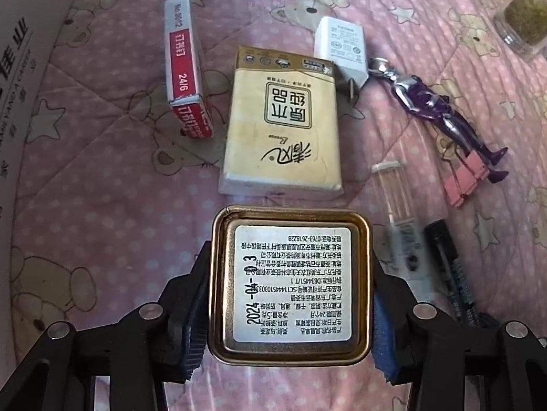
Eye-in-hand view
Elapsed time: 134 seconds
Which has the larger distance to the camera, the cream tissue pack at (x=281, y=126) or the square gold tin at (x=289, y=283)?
the cream tissue pack

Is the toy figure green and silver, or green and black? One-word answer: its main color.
Purple

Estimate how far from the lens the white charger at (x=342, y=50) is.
18 centimetres

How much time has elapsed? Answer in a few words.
134 seconds

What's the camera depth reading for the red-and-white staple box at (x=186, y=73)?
13 centimetres

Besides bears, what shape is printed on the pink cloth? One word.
Stars

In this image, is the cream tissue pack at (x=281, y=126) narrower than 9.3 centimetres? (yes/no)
yes

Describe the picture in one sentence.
A gripper is at a square gold tin with a white label, with a tissue pack, a small red-and-white box, a white charger, a toy figure, a pink clip and a black pen lying on a pink patterned cloth.

